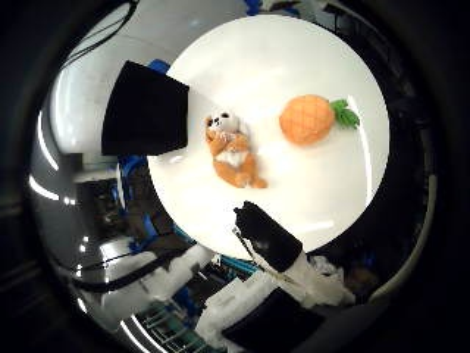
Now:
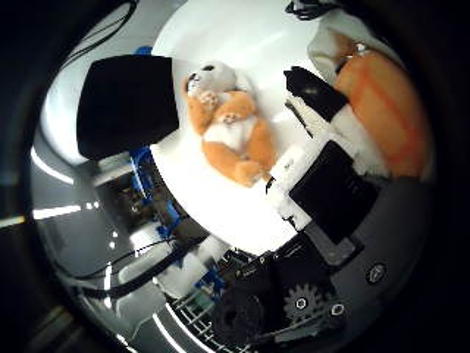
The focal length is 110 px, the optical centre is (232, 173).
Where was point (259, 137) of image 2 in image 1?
[249, 162]
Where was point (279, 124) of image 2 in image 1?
[261, 156]
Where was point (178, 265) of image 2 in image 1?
[165, 268]
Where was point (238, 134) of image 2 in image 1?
[237, 158]
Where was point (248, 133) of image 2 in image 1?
[243, 159]
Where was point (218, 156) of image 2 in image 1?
[224, 169]
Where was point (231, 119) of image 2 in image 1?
[235, 150]
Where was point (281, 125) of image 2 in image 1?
[262, 157]
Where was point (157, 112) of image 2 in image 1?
[173, 131]
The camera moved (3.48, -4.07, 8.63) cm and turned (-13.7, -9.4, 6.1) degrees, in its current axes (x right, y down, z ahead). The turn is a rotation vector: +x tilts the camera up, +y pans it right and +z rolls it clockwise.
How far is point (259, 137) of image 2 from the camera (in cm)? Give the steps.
Same point in image 1: (249, 162)
Lens distortion: small
Corrected for the turn = (249, 162) rotated by (13.7, 9.4, -6.1) degrees = (267, 130)
Shift in x = 267 − 259 = 8 px, too small to triangulate
Depth by eye ≈ 12.1 cm
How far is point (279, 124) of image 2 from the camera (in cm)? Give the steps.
Same point in image 1: (261, 156)
Lens distortion: too large to triangulate
Depth by eye ≈ 13.8 cm
